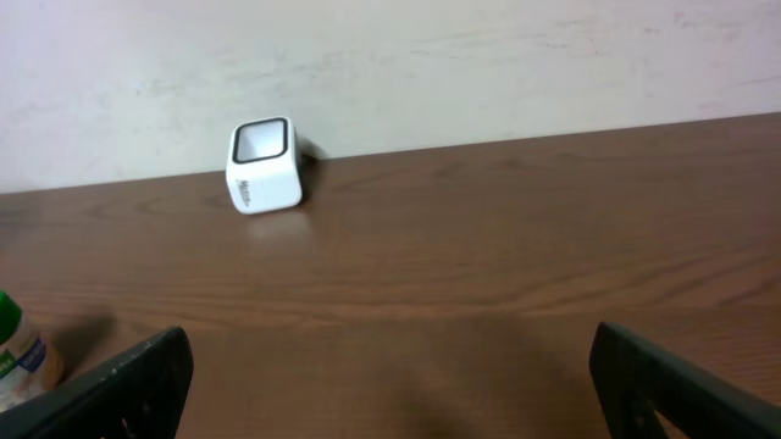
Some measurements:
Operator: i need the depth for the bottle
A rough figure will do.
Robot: around 12 in
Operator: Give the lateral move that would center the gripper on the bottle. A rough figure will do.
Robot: 11 in to the left
